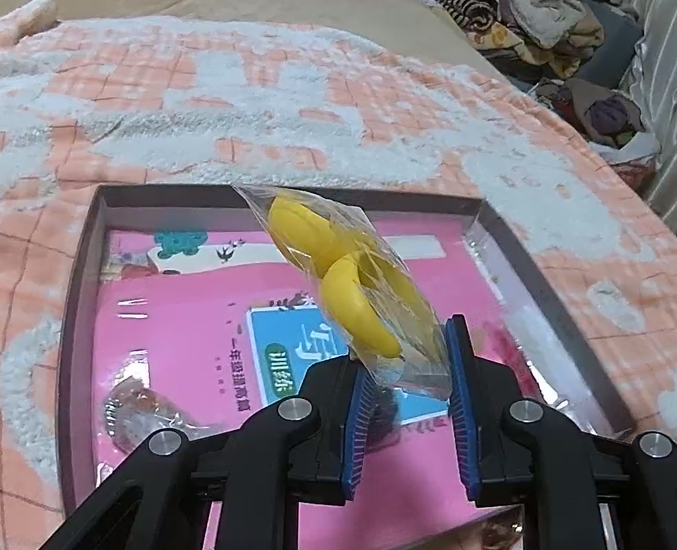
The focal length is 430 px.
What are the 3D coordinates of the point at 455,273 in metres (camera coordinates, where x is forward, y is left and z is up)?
(0.324, -0.091, 0.001)

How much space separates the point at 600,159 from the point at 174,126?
0.61m

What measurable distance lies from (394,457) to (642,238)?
1.451 feet

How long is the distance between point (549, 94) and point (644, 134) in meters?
0.41

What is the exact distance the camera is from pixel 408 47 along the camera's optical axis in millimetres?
739

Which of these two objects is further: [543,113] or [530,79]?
[530,79]

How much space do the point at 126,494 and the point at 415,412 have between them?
0.633 feet

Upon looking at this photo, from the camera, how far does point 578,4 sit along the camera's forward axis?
4.364 ft

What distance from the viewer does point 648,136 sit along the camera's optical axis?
1215mm

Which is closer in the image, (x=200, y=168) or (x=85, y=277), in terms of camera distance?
(x=85, y=277)

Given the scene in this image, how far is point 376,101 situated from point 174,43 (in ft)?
0.96

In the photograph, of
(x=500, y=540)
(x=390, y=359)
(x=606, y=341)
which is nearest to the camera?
(x=390, y=359)

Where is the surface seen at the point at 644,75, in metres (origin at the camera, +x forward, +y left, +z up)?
(1.348, -1.313, 0.854)

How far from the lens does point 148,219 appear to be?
26.6 cm

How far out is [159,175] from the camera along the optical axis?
1.029 ft

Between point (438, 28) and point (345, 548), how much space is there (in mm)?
1105

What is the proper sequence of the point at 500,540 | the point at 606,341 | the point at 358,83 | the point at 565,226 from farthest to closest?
the point at 358,83, the point at 565,226, the point at 606,341, the point at 500,540

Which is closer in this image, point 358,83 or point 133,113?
point 133,113

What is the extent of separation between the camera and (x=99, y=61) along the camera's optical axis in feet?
1.36

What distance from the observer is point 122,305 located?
0.23 meters

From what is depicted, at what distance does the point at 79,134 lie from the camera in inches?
12.36

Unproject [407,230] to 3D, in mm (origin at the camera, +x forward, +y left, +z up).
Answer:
(336, -55, 36)

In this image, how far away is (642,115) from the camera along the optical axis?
50.17 inches
